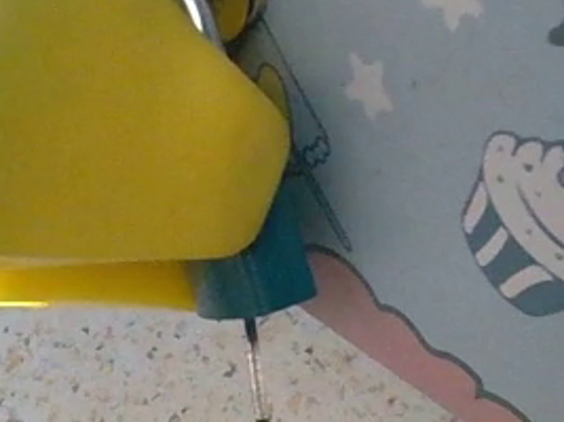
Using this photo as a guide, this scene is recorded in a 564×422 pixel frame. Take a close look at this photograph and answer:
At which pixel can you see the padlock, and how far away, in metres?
(265,275), 0.090 metres

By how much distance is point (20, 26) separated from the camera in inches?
2.54

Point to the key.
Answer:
(258, 416)

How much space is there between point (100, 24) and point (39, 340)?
17.6cm

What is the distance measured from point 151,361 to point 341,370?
5.2 cm

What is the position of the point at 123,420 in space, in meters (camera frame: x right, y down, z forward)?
(-0.039, 0.052, 0.202)

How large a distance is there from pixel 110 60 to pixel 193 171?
0.014m

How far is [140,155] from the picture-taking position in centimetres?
7.4

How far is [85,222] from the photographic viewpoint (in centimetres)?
7.1

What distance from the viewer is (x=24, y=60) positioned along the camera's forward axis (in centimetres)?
6.5

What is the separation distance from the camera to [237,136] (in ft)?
0.270

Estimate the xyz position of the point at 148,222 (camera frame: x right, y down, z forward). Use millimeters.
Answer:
(-12, 1, 76)

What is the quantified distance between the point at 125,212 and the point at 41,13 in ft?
0.061

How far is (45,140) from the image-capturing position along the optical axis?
6.7 cm

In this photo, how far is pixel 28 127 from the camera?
6.6 cm

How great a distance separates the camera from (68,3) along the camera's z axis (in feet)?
0.221
